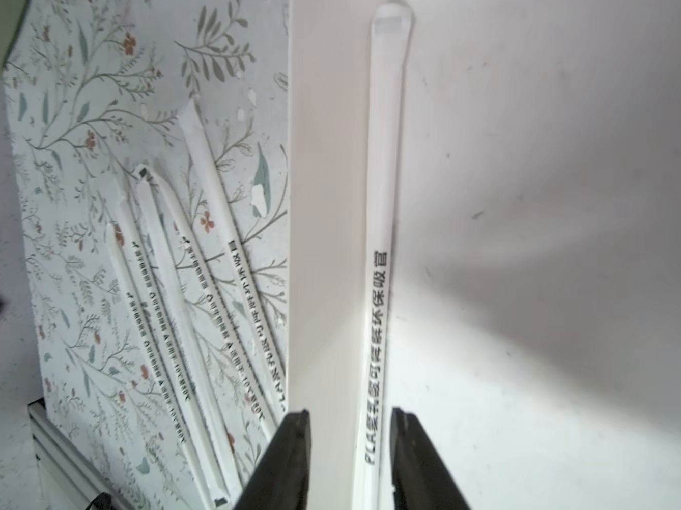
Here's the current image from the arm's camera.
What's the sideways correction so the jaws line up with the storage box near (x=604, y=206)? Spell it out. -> Eight centimetres to the right
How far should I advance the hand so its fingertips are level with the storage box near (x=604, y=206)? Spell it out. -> Three centimetres
